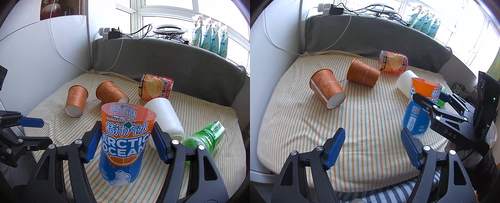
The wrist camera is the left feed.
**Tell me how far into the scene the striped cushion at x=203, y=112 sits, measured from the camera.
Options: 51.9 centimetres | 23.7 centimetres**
23.7 centimetres

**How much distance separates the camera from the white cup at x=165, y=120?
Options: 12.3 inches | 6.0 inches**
6.0 inches

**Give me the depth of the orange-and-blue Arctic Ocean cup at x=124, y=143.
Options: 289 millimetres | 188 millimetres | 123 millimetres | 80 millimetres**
80 millimetres

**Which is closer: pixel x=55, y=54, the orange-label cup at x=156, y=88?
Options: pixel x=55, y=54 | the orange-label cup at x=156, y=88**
the orange-label cup at x=156, y=88

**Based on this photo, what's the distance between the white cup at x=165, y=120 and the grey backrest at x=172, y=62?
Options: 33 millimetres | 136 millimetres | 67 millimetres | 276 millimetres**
276 millimetres

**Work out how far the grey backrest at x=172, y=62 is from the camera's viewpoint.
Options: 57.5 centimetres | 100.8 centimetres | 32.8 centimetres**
32.8 centimetres

